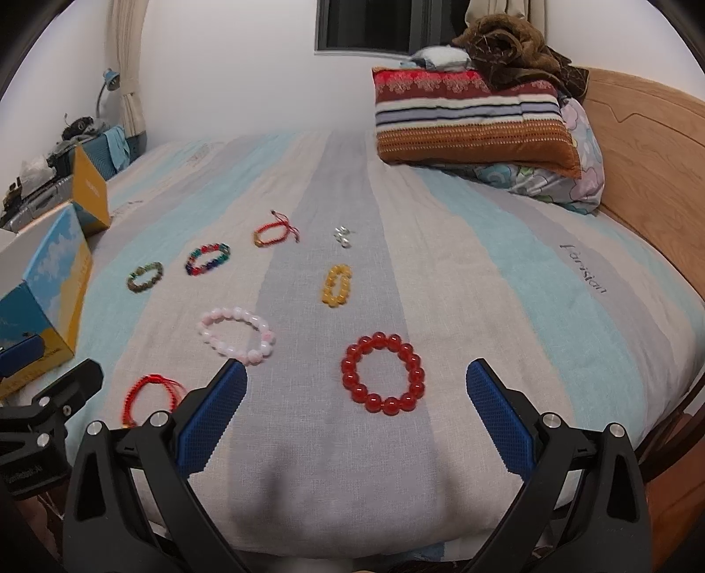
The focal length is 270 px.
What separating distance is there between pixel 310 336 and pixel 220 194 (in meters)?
0.475

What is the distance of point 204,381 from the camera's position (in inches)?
7.39

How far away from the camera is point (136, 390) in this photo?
163mm

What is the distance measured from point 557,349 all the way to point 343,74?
1284 millimetres

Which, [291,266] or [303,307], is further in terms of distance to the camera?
[291,266]

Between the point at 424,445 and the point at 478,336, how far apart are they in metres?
0.122

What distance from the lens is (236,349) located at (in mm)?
214

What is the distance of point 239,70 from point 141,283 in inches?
47.72

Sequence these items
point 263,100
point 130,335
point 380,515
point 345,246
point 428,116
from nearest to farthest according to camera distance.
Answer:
point 380,515
point 130,335
point 345,246
point 428,116
point 263,100

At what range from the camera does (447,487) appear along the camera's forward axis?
0.138 m

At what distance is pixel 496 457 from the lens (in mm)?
151

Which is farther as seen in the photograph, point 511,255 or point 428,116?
point 428,116

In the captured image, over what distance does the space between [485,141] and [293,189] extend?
54.9cm

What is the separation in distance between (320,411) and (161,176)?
995 mm

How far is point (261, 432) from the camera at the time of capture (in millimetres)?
164

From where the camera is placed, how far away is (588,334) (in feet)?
0.782

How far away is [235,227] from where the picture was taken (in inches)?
15.31

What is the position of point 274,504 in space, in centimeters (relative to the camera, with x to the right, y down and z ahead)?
(-5.4, 13.7, 12.5)

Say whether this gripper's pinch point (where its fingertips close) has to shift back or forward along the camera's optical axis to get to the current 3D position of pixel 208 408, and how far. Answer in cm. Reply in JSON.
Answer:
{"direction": "back", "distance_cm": 5.6}

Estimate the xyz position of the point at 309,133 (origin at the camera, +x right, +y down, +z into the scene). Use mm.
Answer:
(-218, -666, 1024)

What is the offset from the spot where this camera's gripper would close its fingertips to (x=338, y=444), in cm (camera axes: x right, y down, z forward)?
(-1.6, 7.1, 3.5)

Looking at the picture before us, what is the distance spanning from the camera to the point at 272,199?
493 mm

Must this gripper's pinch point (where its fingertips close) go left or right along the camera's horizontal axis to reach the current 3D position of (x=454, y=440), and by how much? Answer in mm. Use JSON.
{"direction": "right", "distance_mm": 67}

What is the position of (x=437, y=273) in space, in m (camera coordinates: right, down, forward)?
(0.094, -0.017, 0.318)

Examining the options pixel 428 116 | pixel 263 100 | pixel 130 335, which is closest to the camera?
pixel 130 335

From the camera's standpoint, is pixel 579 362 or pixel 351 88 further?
pixel 351 88

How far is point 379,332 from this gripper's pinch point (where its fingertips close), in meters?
0.112
